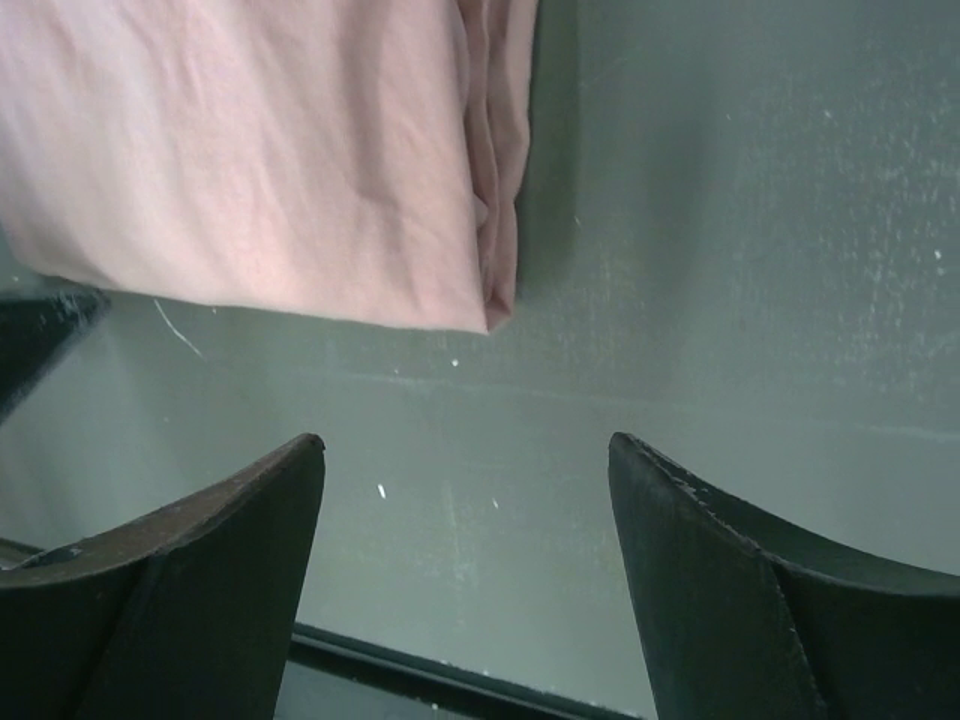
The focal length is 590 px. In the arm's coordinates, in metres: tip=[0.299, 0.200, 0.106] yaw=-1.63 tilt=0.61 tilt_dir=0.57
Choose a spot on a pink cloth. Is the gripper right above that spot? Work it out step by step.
Pink cloth: at (291, 156)
Where the gripper would land: (558, 332)
Error right in the picture ≈ -0.075 m
Error up in the picture ≈ 0.065 m
Picture right, in the arm's axes = (cos(yaw), sin(yaw)) = (cos(-1.63), sin(-1.63)) = (-0.059, -0.998)
Picture up, in the arm's axes = (-sin(yaw), cos(yaw)) = (0.998, -0.059)
Move = error right × picture right + error up × picture up = -0.075 × (-0.059, -0.998) + 0.065 × (0.998, -0.059) = (0.069, 0.071) m
New position = tip + move = (0.299, 0.200) + (0.069, 0.071) = (0.368, 0.271) m
Length of the move = √(0.069² + 0.071²) = 0.099 m
Lined up (within 0.02 m)? 0.099 ≥ 0.02, so no
